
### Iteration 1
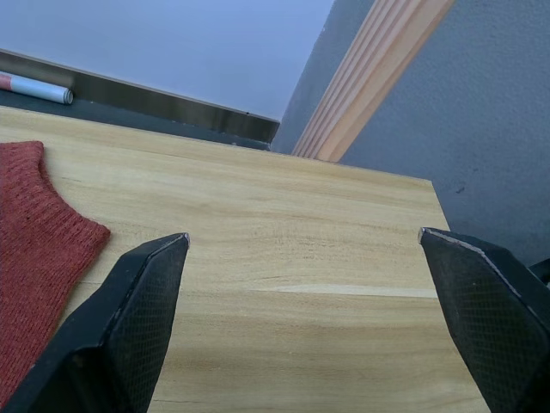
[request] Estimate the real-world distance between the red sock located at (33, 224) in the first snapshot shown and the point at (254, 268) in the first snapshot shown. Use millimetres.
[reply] ~103 mm

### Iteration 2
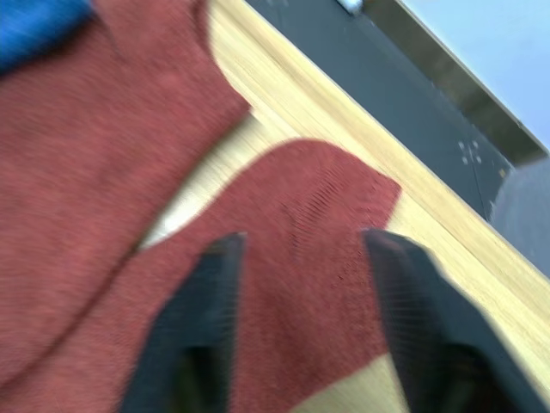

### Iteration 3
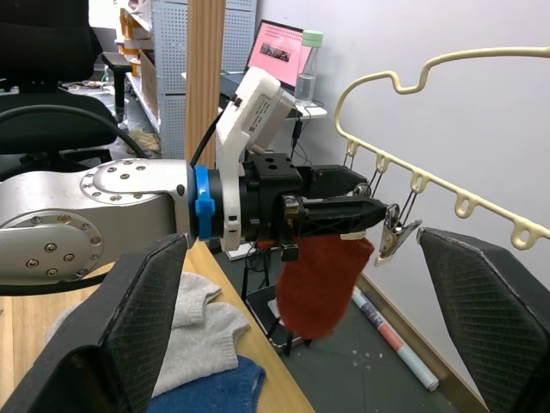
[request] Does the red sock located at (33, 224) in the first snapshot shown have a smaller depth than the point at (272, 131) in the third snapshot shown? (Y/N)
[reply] Y
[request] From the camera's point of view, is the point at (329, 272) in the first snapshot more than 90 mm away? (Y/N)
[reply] Y
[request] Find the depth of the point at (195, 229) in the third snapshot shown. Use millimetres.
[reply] ~227 mm
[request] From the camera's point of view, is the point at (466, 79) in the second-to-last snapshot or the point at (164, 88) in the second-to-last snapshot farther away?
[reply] the point at (466, 79) in the second-to-last snapshot
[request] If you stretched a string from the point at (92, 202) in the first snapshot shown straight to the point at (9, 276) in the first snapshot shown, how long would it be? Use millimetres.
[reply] ~46 mm
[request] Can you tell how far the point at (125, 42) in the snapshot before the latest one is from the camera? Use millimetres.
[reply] ~142 mm
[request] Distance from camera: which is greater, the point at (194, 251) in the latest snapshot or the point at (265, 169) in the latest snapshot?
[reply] the point at (194, 251) in the latest snapshot
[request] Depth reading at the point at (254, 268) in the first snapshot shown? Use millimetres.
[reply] ~172 mm
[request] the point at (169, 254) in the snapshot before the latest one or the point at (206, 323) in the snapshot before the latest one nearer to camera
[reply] the point at (206, 323) in the snapshot before the latest one
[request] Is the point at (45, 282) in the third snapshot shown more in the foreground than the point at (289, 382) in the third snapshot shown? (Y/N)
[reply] Y
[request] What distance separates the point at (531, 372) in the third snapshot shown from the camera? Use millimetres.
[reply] ~62 mm
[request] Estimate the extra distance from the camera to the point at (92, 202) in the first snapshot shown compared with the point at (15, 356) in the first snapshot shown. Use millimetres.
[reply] ~45 mm
